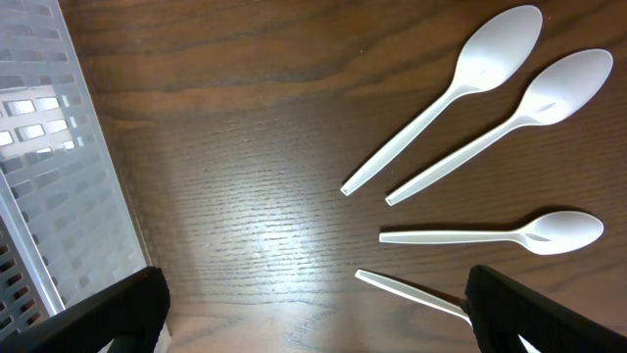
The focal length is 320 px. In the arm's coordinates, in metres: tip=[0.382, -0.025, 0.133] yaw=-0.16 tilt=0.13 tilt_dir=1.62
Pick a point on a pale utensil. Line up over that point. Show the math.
Pale utensil: pixel (560, 231)
Going straight down, the gripper lands at: (317, 164)
Offset right in the picture ≈ 0.184 m
Offset up in the picture ≈ -0.048 m
Picture right, in the arm's axes = (cos(yaw), sin(yaw)) = (cos(-0.16), sin(-0.16)) = (0.987, -0.159)
Picture up, in the arm's axes = (-sin(yaw), cos(yaw)) = (0.159, 0.987)
Move = offset right × picture right + offset up × picture up = 0.184 × (0.987, -0.159) + (-0.048) × (0.159, 0.987) = (0.174, -0.077) m
Target = tip + move = (0.382, -0.025) + (0.174, -0.077) = (0.556, -0.102) m
Length of the move = √(0.174² + (-0.077)²) = 0.190 m
Already lined up (within 0.02 m)? 0.190 ≥ 0.02, so no
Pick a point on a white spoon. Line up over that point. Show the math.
White spoon: pixel (500, 45)
Going straight down, the gripper lands at: (317, 164)
Offset right in the picture ≈ 0.114 m
Offset up in the picture ≈ 0.081 m
Picture right, in the arm's axes = (cos(yaw), sin(yaw)) = (cos(-0.16), sin(-0.16)) = (0.987, -0.159)
Picture up, in the arm's axes = (-sin(yaw), cos(yaw)) = (0.159, 0.987)
Move = offset right × picture right + offset up × picture up = 0.114 × (0.987, -0.159) + 0.081 × (0.159, 0.987) = (0.125, 0.062) m
Target = tip + move = (0.382, -0.025) + (0.125, 0.062) = (0.507, 0.037) m
Length of the move = √(0.125² + 0.062²) = 0.140 m
Already lined up (within 0.02 m)? 0.140 ≥ 0.02, so no
